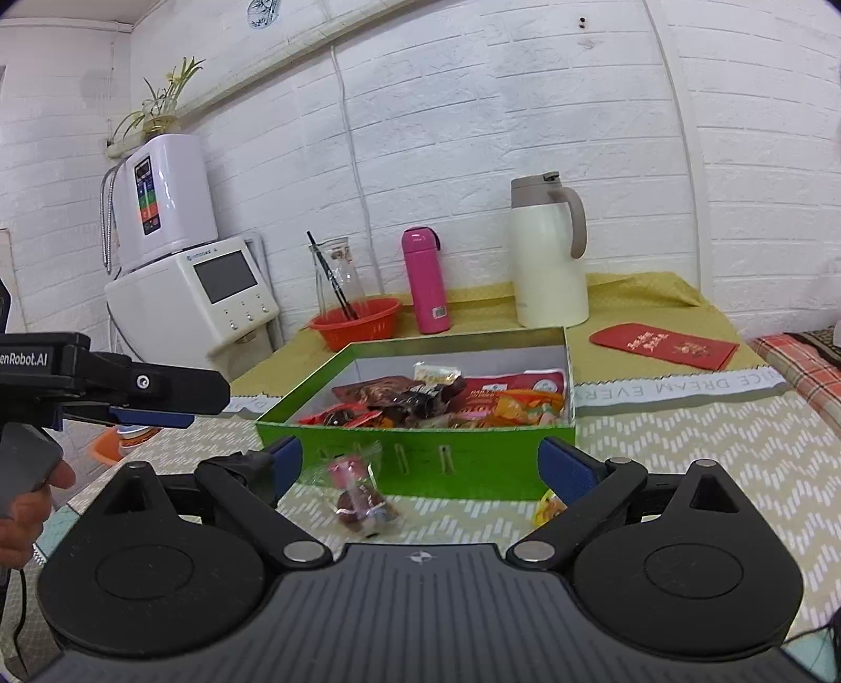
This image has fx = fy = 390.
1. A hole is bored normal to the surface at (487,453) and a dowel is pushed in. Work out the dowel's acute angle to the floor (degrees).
2 deg
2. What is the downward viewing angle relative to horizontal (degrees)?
18 deg
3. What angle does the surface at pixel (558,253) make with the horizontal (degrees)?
86 deg
